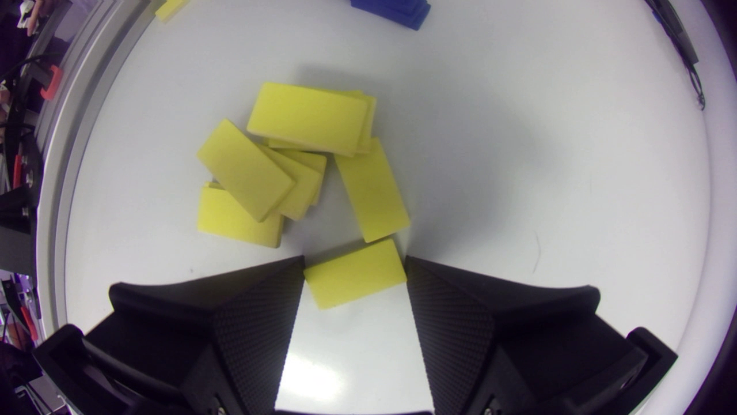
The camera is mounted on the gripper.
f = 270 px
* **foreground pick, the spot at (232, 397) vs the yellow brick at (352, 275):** The spot at (232, 397)
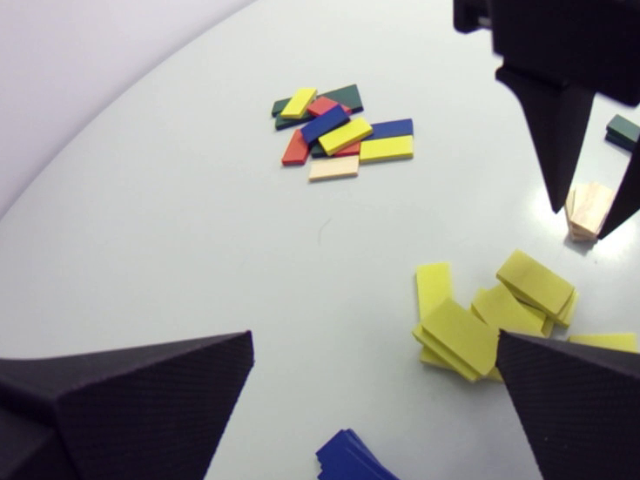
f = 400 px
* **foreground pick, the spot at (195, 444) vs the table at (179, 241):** The spot at (195, 444)
